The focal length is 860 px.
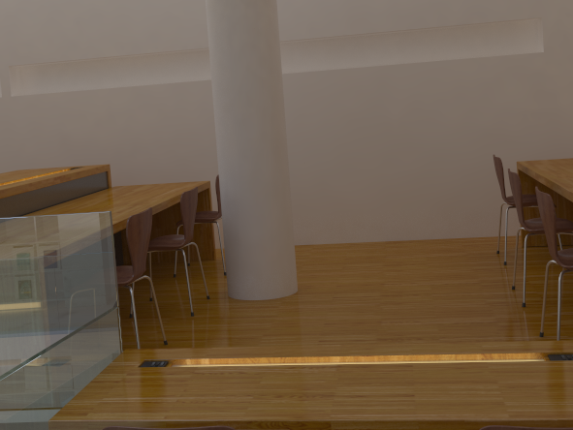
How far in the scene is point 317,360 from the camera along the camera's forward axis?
3.13m

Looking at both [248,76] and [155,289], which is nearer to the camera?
[248,76]

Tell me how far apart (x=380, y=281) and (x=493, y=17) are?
2.43 m

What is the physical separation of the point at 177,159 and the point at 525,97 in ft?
9.05

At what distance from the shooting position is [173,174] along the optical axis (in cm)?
703

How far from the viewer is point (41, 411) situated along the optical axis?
2732 mm

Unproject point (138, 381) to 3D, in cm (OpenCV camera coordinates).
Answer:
(-51, 57, 296)

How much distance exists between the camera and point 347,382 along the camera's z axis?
283 centimetres

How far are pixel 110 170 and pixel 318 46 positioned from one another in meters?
1.97

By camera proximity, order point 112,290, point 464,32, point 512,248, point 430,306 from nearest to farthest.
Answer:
point 112,290
point 430,306
point 512,248
point 464,32

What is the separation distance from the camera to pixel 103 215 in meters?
3.31

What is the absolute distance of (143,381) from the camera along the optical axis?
2961mm

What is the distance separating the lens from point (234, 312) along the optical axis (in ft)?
15.9

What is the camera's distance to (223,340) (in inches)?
169

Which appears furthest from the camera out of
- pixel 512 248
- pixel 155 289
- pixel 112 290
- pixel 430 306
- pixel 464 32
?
pixel 464 32

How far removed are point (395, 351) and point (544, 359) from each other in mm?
500

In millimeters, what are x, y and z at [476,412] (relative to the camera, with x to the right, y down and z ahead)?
(533, 554, 2512)

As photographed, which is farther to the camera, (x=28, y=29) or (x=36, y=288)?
(x=28, y=29)

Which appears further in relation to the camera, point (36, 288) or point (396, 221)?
point (396, 221)

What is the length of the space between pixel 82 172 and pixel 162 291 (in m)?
1.09

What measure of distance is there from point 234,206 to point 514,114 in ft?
8.72

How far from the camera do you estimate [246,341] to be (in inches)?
167

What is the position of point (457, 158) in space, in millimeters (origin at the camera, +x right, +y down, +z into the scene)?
(1313, -442, 6726)
